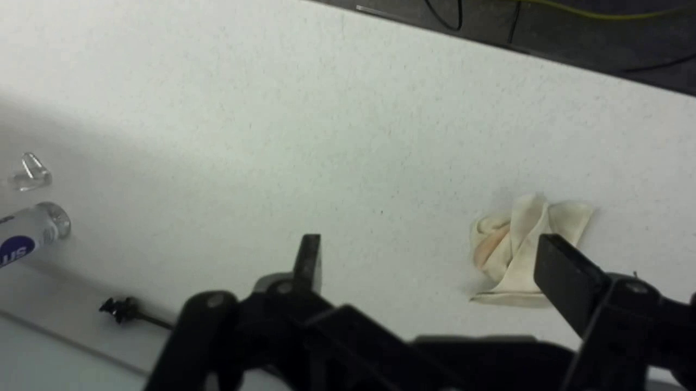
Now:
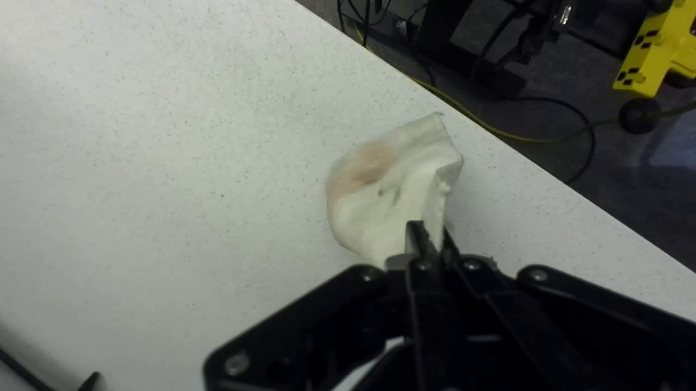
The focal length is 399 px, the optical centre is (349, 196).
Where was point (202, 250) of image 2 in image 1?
[378, 255]
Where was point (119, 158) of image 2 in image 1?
[290, 200]
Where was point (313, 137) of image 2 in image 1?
[451, 137]
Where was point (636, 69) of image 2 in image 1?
out of view
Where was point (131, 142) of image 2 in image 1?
[295, 185]
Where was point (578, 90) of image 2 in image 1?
out of view
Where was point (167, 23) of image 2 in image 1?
[292, 79]
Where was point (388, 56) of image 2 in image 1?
out of view
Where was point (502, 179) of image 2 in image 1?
[663, 121]
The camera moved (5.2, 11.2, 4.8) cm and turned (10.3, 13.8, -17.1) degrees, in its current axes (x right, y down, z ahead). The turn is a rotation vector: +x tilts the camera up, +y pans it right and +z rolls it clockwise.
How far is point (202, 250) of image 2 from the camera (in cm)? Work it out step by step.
Same point in image 1: (378, 255)
Lens distortion: small
Corrected for the turn = (378, 255) rotated by (-10.3, -13.8, 17.1) degrees = (250, 324)
Disparity in y = 324 − 250 = 74 px
Pixels from centre = 324 − 196 = 128 px
Depth = (focal length × move down − pixels from centre × move ahead) / disparity = (399 × 11.2 − 128 × 4.8) / 74 = (4468.8 − 614.4) / 74 = 3854.4 / 74 = 52.1 cm
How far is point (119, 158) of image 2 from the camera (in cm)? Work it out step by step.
Same point in image 1: (290, 200)
Lens distortion: small
Corrected for the turn = (290, 200) rotated by (-10.3, -13.8, 17.1) degrees = (176, 240)
Disparity in y = 240 − 158 = 82 px
Pixels from centre = 240 − 196 = 44 px
Depth = (focal length × move down − pixels from centre × move ahead) / disparity = (399 × 11.2 − 44 × 4.8) / 82 = (4468.8 − 211.2) / 82 = 4257.6 / 82 = 51.9 cm
